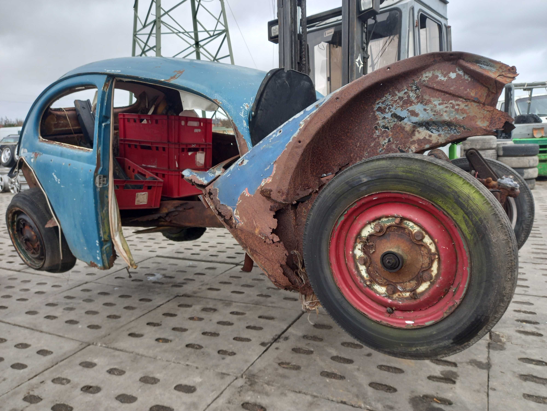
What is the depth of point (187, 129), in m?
3.297
